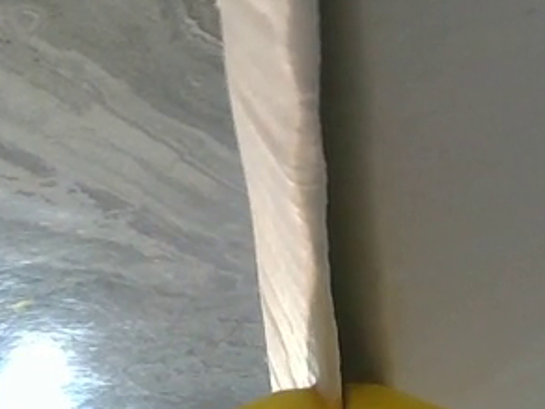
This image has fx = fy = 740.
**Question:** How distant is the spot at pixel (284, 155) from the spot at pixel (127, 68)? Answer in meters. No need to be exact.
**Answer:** They're about 0.03m apart.

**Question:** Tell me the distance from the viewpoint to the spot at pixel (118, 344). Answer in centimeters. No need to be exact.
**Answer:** Roughly 19cm from the viewpoint.

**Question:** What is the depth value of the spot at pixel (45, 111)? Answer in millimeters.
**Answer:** Roughly 114mm.

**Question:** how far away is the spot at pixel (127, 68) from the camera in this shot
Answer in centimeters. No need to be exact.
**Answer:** Somewhere near 12cm.

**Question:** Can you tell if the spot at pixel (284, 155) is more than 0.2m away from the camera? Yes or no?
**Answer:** No

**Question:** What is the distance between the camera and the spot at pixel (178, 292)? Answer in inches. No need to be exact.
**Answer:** It's roughly 7in from the lens.

